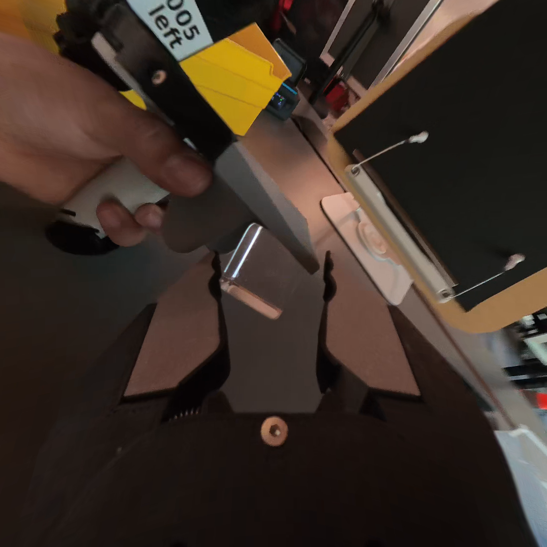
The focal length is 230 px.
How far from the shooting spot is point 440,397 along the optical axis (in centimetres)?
6.0

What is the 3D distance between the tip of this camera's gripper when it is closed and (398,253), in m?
0.228

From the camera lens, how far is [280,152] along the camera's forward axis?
1.333ft

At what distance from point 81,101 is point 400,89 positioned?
0.347 m

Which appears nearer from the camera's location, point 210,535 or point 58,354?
point 210,535

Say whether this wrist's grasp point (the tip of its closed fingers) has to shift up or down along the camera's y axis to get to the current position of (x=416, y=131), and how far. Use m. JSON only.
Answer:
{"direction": "up", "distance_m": 0.164}

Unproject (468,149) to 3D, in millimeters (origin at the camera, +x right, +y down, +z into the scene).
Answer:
(235, -149, 277)

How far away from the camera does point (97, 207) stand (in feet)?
0.430

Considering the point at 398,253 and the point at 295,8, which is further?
the point at 295,8

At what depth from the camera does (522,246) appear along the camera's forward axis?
0.273m

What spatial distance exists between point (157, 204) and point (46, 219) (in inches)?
3.34

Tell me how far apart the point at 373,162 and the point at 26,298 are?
1.180 feet

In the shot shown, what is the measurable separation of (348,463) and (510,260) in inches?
13.92

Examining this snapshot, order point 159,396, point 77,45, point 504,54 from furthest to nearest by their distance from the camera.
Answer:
1. point 504,54
2. point 77,45
3. point 159,396

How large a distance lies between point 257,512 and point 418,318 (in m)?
0.463

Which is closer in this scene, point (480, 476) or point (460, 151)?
point (480, 476)

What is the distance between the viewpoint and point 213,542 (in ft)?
0.120

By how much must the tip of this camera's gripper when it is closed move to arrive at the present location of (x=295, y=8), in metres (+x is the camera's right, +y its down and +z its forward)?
(0.149, -1.798, 1.414)

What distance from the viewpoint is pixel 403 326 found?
0.267ft

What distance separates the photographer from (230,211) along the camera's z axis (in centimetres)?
10.7

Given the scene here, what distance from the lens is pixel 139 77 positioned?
0.283 feet

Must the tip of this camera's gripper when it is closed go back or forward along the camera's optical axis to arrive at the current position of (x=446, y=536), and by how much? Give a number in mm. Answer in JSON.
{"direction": "back", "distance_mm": 116}

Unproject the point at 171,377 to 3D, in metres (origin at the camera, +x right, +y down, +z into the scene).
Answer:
(-0.028, 0.029, 0.064)

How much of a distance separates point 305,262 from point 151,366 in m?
0.072

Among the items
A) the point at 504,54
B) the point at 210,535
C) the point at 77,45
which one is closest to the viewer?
the point at 210,535

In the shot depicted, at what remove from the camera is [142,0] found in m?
0.115

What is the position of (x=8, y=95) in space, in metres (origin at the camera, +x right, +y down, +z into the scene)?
(-0.107, -0.072, 0.093)
